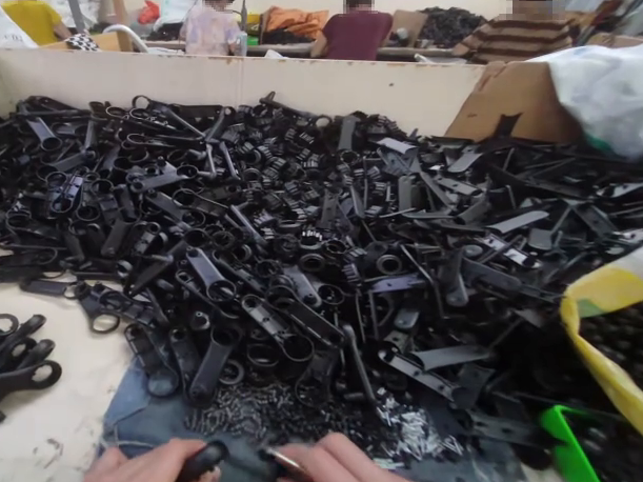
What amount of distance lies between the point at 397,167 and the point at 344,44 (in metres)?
2.022

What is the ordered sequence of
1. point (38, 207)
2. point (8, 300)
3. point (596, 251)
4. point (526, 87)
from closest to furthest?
point (8, 300), point (38, 207), point (596, 251), point (526, 87)

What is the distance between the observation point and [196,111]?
1.560 feet

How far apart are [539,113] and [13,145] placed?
0.797 meters

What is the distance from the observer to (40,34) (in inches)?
57.65

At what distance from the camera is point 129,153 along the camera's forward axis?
0.406 metres

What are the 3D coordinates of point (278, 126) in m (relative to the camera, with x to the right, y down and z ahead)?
(-0.066, -0.232, 0.496)

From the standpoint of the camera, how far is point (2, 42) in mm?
442

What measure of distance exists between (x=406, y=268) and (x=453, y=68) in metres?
0.373

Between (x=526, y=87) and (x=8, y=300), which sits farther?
(x=526, y=87)

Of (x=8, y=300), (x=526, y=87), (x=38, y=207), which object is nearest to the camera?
(x=8, y=300)

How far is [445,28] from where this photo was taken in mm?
2545

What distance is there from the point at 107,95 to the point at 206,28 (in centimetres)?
187.4

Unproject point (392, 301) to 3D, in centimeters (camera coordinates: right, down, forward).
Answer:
(6.7, 8.6, 42.5)

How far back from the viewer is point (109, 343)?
1.090 feet

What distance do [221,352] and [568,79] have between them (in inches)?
24.57

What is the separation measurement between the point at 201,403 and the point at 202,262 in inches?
6.98

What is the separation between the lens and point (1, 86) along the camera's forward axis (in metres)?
0.388

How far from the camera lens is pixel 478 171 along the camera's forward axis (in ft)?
1.913

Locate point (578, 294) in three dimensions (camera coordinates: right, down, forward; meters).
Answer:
(0.216, 0.059, 0.404)

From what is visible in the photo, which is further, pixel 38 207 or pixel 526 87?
pixel 526 87

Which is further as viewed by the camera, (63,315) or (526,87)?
(526,87)

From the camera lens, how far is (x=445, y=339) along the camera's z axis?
1.408 ft
